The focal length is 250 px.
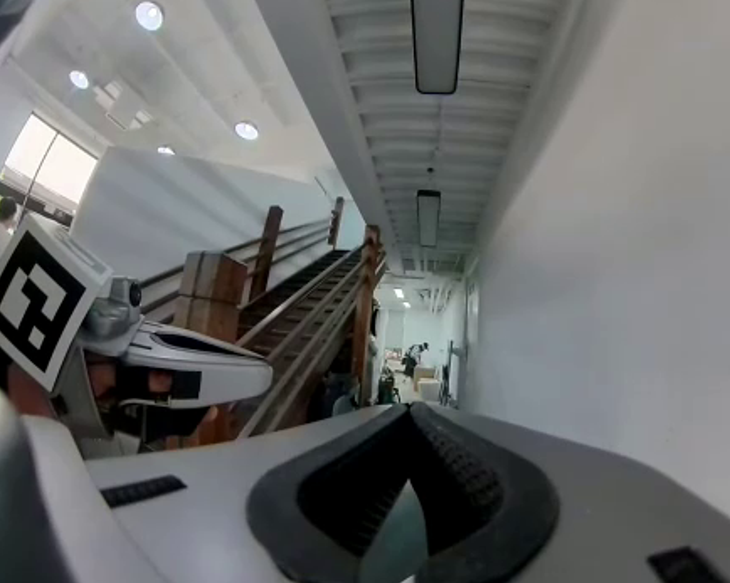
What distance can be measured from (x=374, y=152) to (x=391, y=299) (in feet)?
8.772

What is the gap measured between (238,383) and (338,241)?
5.465m

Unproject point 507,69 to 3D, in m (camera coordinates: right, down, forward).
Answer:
(0.757, -1.284, 1.019)

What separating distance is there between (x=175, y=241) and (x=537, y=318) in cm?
319.4

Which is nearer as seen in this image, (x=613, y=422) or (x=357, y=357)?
(x=613, y=422)

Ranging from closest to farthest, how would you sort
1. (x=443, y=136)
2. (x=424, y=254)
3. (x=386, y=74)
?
(x=386, y=74) → (x=443, y=136) → (x=424, y=254)

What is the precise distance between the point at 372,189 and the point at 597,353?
2.258 m

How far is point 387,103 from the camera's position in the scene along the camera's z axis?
1.504 metres

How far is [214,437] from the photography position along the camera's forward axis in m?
0.757

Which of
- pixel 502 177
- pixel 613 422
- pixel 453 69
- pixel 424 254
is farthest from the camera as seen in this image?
pixel 424 254

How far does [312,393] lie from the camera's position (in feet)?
6.719

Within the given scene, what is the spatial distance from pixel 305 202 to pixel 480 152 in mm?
3662

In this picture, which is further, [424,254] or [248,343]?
[424,254]

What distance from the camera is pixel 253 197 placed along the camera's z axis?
3435 mm

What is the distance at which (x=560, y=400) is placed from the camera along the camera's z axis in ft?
2.525

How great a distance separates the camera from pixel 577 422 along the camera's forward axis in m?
0.628

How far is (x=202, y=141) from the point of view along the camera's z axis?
8.609 ft

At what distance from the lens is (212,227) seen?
286.1 cm

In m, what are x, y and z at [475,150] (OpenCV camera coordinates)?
(0.858, -1.155, 1.764)

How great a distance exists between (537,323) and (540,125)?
3.533 feet

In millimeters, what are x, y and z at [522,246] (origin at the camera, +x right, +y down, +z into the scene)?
(961, -283, 1364)

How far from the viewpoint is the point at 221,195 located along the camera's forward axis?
9.483 ft

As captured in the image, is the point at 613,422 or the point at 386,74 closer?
the point at 613,422
